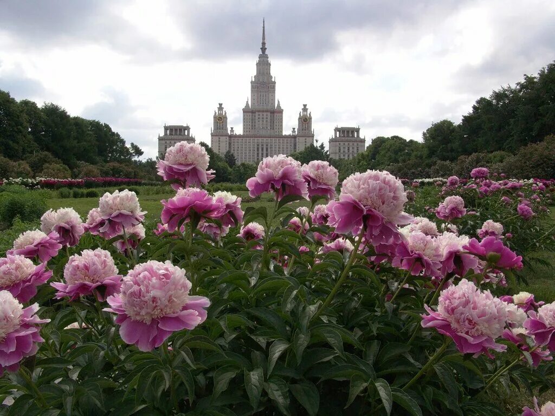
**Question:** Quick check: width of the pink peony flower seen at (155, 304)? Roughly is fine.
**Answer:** 6 in

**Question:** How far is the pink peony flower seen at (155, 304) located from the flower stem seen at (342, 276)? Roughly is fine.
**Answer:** 12 in

